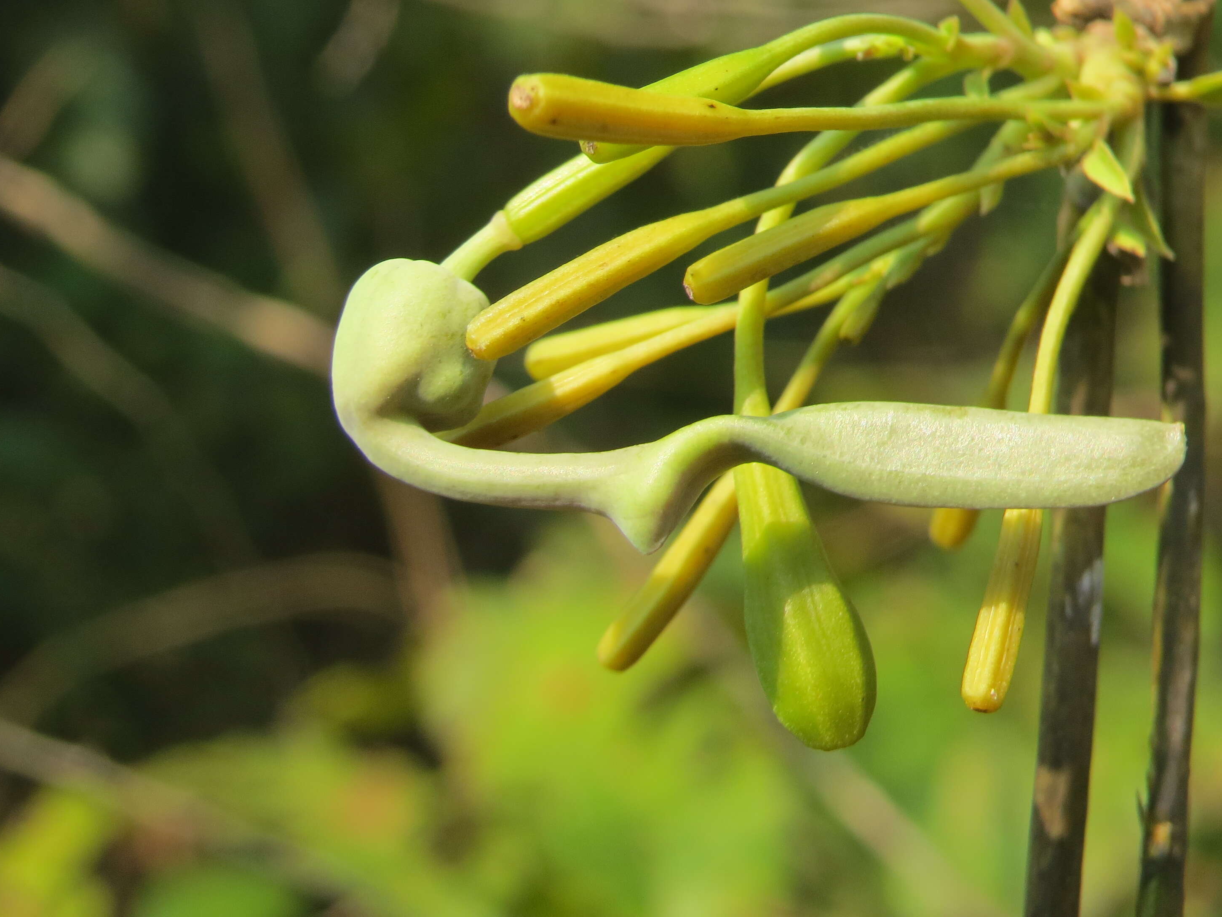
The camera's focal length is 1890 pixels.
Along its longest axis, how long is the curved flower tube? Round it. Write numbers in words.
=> three centimetres
